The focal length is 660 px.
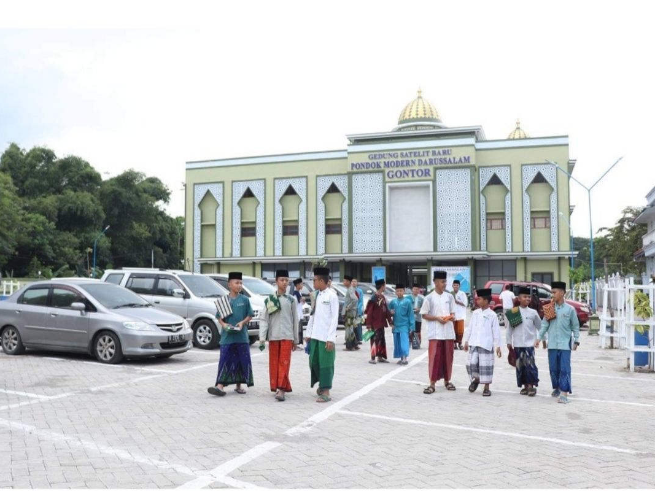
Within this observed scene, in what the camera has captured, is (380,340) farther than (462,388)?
Yes

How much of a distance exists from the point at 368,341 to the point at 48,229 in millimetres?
46484

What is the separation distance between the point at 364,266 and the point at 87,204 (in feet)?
84.9

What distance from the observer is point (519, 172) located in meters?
50.9

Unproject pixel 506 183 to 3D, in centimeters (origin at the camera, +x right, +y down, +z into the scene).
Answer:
(1391, -480, 5117)

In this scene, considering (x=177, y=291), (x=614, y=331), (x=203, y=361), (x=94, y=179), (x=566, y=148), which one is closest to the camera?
(x=203, y=361)

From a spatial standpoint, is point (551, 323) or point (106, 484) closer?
point (106, 484)

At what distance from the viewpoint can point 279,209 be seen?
56852mm

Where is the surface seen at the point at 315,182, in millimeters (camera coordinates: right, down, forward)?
(-1036, -5327, 55898)

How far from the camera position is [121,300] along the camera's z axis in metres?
12.7

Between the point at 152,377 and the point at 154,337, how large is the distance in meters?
1.28

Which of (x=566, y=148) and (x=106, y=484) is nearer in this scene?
(x=106, y=484)

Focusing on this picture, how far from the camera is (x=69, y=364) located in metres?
11.8

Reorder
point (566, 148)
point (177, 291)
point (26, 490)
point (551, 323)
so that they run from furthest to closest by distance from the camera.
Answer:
point (566, 148)
point (177, 291)
point (551, 323)
point (26, 490)

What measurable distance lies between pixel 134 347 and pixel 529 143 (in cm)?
4445

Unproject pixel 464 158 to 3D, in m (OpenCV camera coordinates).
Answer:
(10.64, -6.75, 51.15)

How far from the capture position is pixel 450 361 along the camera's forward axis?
986 centimetres

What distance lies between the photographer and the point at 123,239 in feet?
225

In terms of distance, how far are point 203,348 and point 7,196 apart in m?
40.9

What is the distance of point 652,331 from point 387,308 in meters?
5.11

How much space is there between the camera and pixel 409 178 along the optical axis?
5265cm

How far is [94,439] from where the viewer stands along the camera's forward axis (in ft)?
21.1

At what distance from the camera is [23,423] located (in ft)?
23.6
